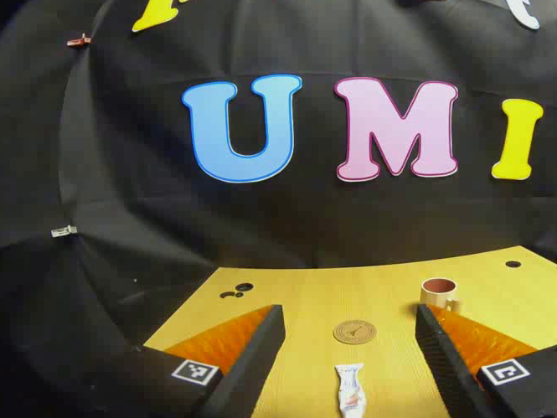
The straight-line distance between the desktop seen at [393, 284] and the toothpaste seen at [351, 392] is 17 inches.
Weighing the toothpaste seen at [351, 392] against the desktop seen at [393, 284] for camera distance, the nearer is the toothpaste.
As the crow flies, the coaster seen at [353, 331] to the spot at [155, 155] is 30 inches.
The distance of the spot at [421, 50] from the spot at [478, 231] is about 27 inches.
